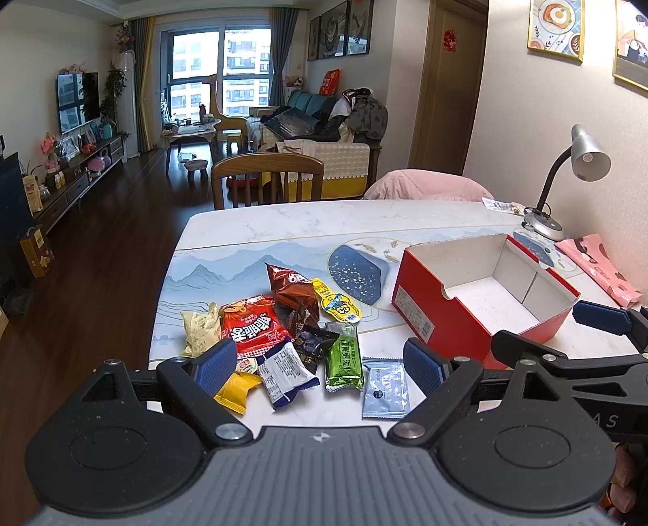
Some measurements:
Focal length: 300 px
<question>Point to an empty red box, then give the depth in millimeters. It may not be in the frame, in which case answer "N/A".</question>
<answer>(478, 299), 524 mm</answer>
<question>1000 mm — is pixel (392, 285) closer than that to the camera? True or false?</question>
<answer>True</answer>
